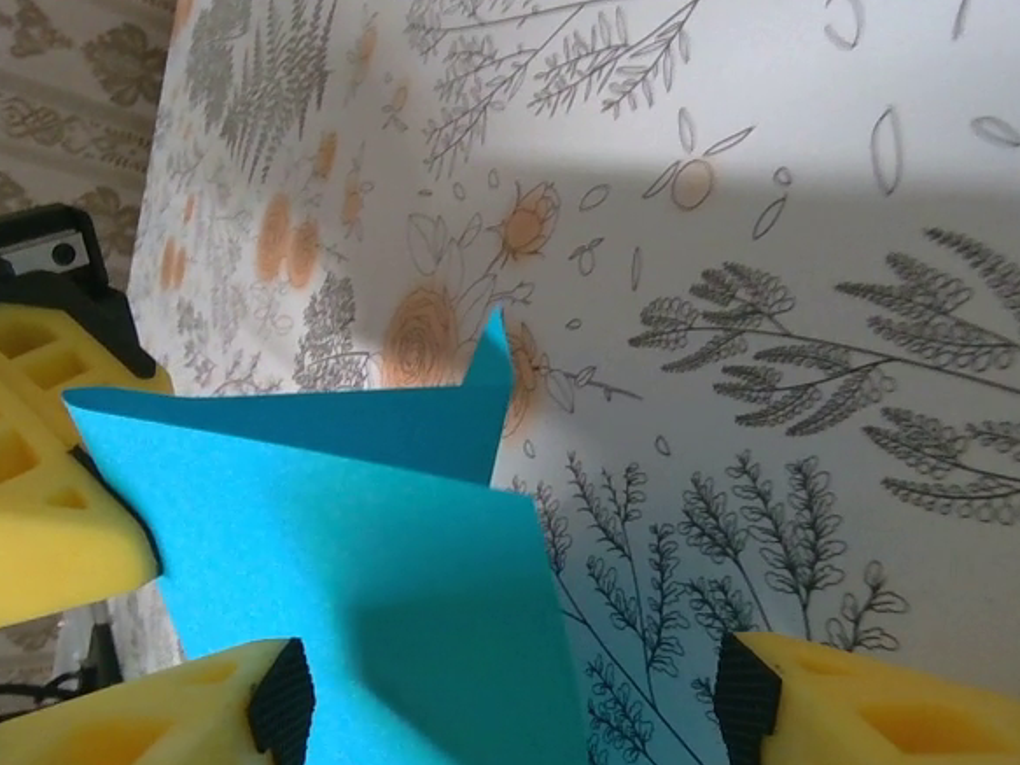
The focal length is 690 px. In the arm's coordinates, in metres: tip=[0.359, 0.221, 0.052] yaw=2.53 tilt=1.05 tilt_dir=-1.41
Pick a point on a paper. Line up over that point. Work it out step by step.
Paper: at (336, 520)
Where the gripper would land: (692, 643)
Gap right in the image ≈ -0.014 m
Gap up in the image ≈ 0.021 m
Image right, in the arm's axes = (cos(yaw), sin(yaw)) = (cos(2.53), sin(2.53)) = (-0.819, 0.574)
Image up, in the arm's axes = (-sin(yaw), cos(yaw)) = (-0.574, -0.819)
Move = gap right · image right + gap up · image up = -0.014 · (-0.819, 0.574) + 0.021 · (-0.574, -0.819) = (-0.001, -0.025) m
Target = tip + move = (0.359, 0.221) + (-0.001, -0.025) = (0.358, 0.196) m
Length of the move = √((-0.001)² + (-0.025)²) = 0.025 m
Lined up already (within 0.02 m)? 0.025 ≥ 0.02, so no
